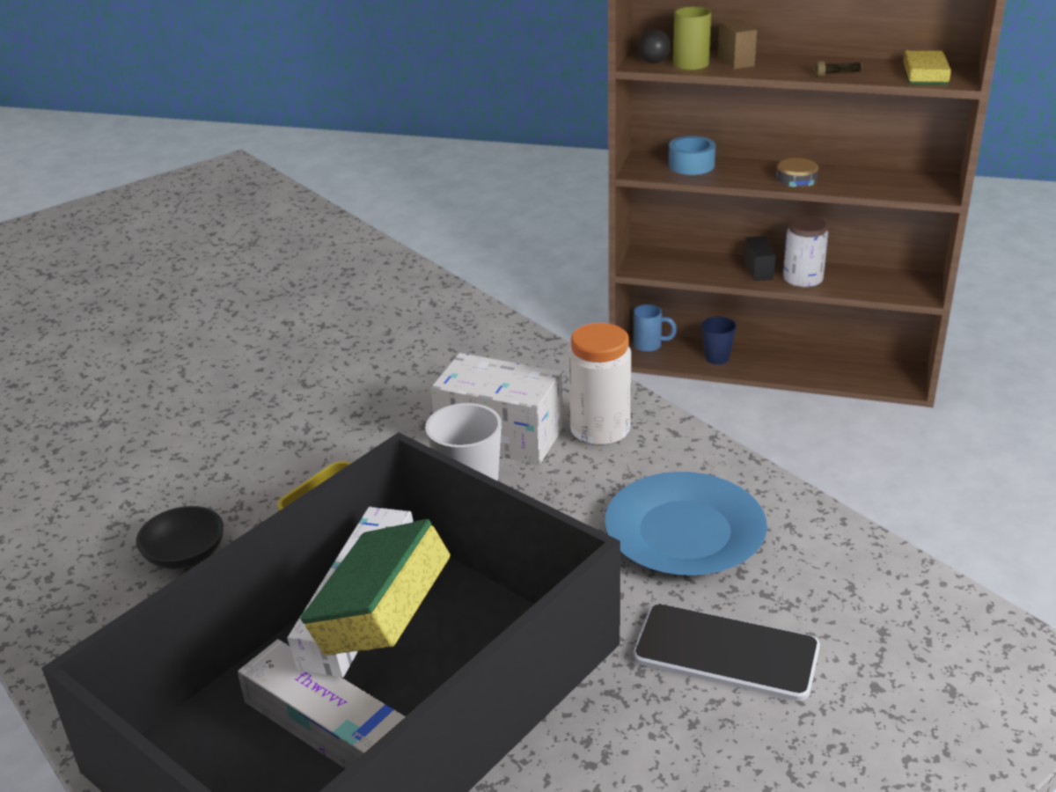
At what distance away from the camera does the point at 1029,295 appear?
10.134 ft

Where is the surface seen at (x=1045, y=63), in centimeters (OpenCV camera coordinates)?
(148.0, -95.1, 347.2)

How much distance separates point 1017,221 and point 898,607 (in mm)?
2657

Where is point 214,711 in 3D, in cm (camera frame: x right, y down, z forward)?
(-26.5, 26.6, 102.3)

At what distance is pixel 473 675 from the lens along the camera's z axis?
894mm

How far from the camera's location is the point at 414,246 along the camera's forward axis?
3453mm

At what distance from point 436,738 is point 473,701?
40mm

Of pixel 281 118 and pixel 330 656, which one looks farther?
pixel 281 118

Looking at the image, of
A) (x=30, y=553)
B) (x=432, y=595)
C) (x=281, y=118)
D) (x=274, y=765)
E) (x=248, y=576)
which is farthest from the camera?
(x=281, y=118)

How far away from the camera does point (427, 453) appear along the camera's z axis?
111.8 cm

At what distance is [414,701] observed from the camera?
102.3 cm

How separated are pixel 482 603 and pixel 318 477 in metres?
0.229

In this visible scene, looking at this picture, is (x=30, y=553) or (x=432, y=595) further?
(x=30, y=553)

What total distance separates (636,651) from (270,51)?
11.522 feet

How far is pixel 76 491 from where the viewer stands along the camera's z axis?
129.0cm

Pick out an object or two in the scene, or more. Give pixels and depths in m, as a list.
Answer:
- sponge (376, 589): 0.930 m

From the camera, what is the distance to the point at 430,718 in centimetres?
86.8

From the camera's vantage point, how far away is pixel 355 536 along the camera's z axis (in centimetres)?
108.0
